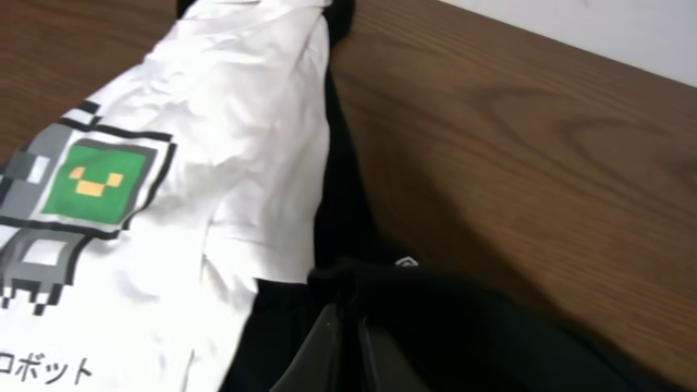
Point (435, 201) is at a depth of 28.8 centimetres.
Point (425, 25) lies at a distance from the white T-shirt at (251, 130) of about 20.8 centimetres.
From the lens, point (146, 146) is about 25.0 centimetres away.
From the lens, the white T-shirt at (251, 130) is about 25.5 centimetres away.
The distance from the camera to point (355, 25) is 33.6 centimetres.
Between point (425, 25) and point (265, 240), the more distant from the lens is point (425, 25).
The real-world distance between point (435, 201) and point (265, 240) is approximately 14.3 centimetres.
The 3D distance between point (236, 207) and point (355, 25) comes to 21.9 centimetres.
